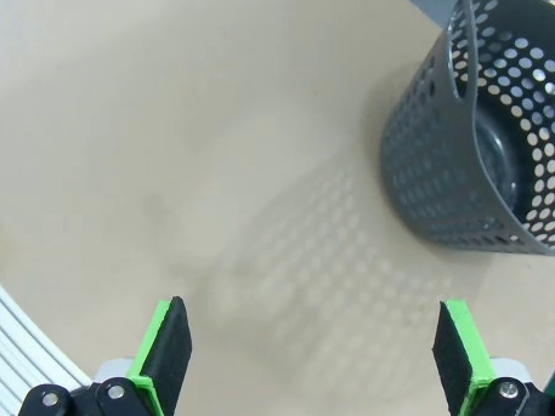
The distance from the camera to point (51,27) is 43.8 centimeters.
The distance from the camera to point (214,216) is 43.3 centimeters.
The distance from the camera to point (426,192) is 36.8 centimeters.
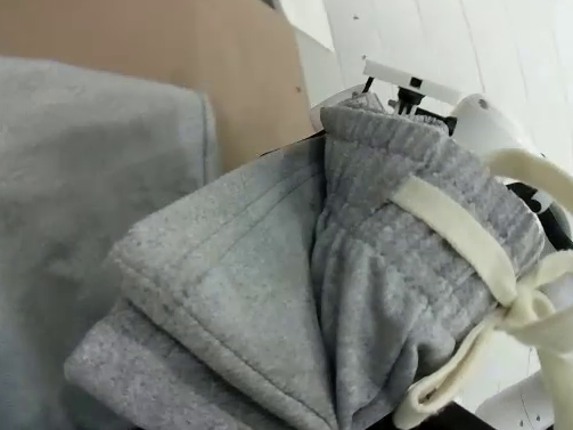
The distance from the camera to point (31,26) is 17.5 centimeters.
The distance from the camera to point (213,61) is 38.2 centimeters.
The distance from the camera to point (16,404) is 14.2 centimeters.
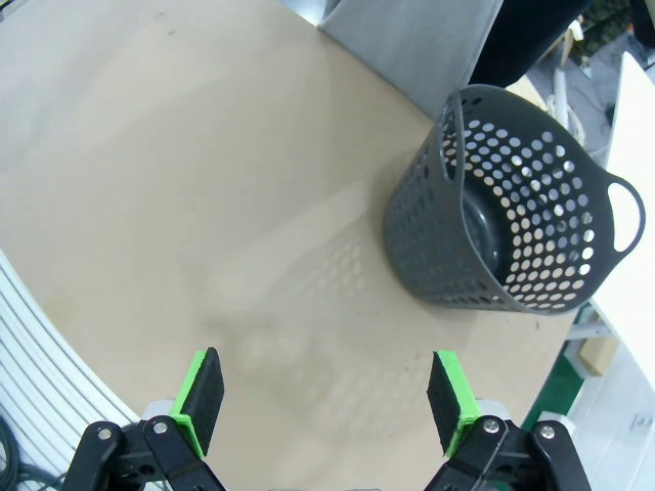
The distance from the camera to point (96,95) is 42.6 centimeters.
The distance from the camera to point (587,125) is 208.0 centimeters.
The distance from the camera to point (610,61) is 247.8 centimeters.
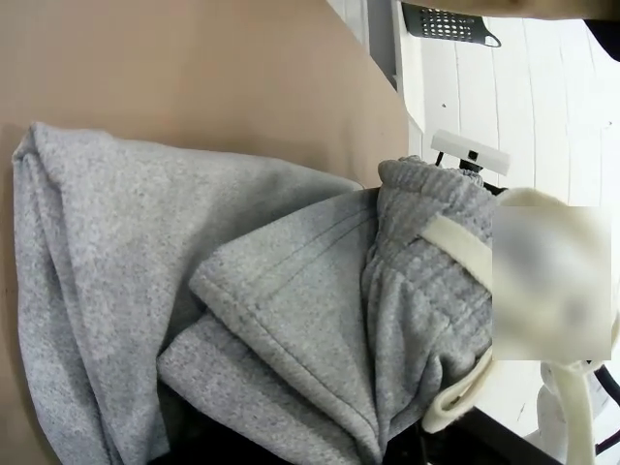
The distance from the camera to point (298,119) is 21.4 centimeters.
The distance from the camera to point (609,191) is 125.5 centimeters.
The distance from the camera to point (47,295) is 7.4 centimeters.
